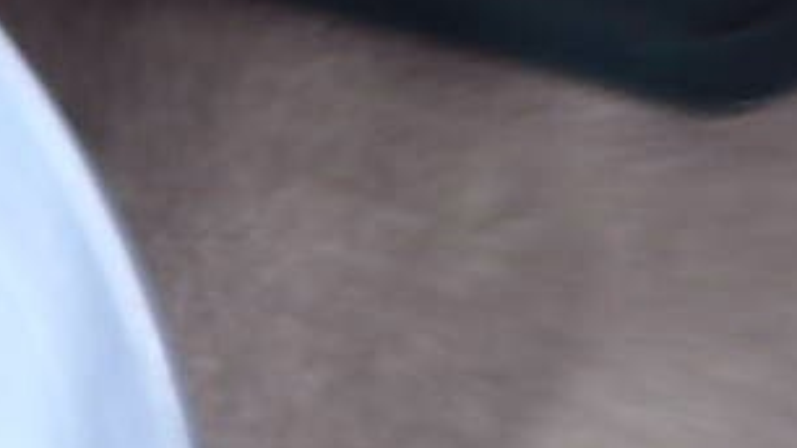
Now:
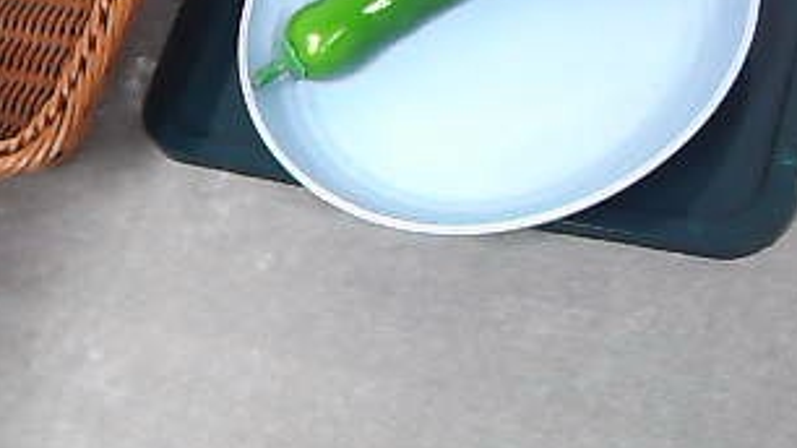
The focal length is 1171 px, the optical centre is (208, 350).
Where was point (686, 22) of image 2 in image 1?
out of view
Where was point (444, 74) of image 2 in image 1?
out of view
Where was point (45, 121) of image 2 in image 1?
out of view
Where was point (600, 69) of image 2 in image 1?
out of view
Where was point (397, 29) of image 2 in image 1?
out of view
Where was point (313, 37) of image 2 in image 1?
out of view
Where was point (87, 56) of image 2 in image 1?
out of view
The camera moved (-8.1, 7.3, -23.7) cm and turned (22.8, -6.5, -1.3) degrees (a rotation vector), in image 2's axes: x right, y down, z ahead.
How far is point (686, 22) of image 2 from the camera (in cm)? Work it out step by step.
In image 1: out of view, so can't triangulate
Depth: about 45.1 cm
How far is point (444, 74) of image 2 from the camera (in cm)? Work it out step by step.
In image 1: out of view, so can't triangulate
Depth: about 48.1 cm
